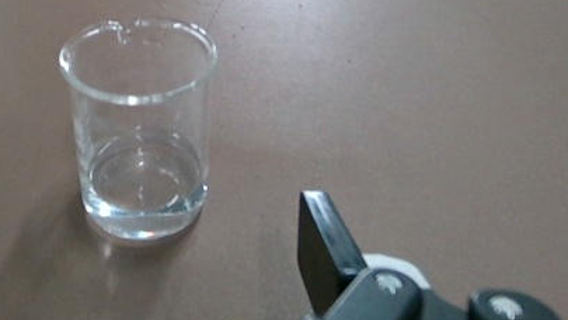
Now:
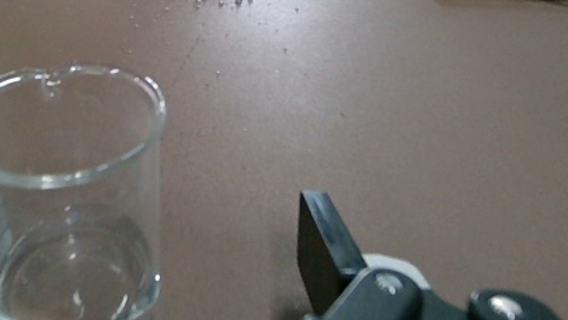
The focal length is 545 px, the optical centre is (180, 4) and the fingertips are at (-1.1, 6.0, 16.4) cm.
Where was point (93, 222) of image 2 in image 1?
[155, 140]
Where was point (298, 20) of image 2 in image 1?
out of view
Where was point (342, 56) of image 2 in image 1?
[350, 11]
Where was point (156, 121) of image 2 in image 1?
[208, 61]
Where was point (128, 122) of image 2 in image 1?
[185, 63]
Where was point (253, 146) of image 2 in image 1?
[274, 85]
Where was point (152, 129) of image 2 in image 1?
[205, 68]
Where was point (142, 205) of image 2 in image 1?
[196, 125]
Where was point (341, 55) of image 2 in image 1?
[349, 10]
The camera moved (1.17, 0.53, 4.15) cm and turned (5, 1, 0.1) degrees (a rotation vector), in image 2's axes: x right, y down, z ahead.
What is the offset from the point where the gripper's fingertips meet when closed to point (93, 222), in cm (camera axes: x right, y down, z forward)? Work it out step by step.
In image 1: (155, 140)
Lens distortion: small
Corrected for the turn = (155, 140) rotated by (-5, -1, -0.1) degrees = (145, 192)
Shift in x = 145 - 93 = 52 px
Pixels from centre = 145 - 180 = -35 px
Depth = (focal length * move right - pixels from centre * move ahead) / shift = (545 * 1.17 - (-35) * 4.15) / 52 = (637.65 - (-145.25)) / 52 = 782.9 / 52 = 15.1 cm
Right of the camera = (x - centre x) * depth / focal length = (93 - 180) * 15.1 / 545 = -2.4 cm
Down from the camera = (y - centre y) * depth / focal length = (222 - 4) * 15.1 / 545 = 6.0 cm
From the fingertips = (right, down, depth) - fingertips = (-2.4, 6.0, 15.1) - (-1.1, 6.0, 16.4) = (-1.3, 0.0, -1.3) cm
Is that point where the fingertips would close? yes
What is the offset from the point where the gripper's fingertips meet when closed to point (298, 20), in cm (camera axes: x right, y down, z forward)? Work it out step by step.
In image 1: out of view, so can't triangulate
Depth by eye ~ 32.5 cm
Right of the camera = (x - centre x) * depth / focal length = (298 - 180) * 32.5 / 545 = 7.0 cm
Down from the camera = (y - centre y) * depth / focal length = (20 - 4) * 32.5 / 545 = 1.0 cm
From the fingertips = (right, down, depth) - fingertips = (7.0, 1.0, 32.5) - (-1.1, 6.0, 16.4) = (8.1, -5.0, 16.1) cm
Is that point where the fingertips would close? no
